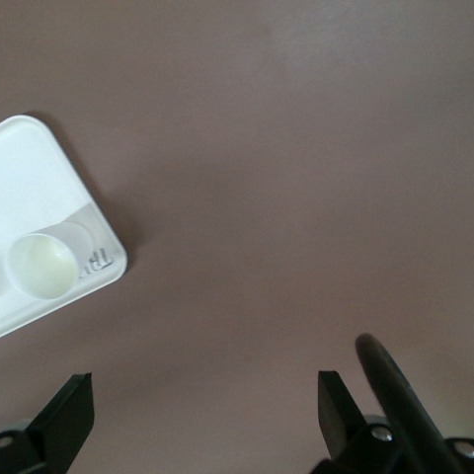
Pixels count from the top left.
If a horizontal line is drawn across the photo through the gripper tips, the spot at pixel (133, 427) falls below it.
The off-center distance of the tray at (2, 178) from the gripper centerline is 25.8 cm left.
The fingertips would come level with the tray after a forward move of 30.4 cm.
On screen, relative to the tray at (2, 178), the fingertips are lower.
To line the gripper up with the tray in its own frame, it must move 9.8 cm up.
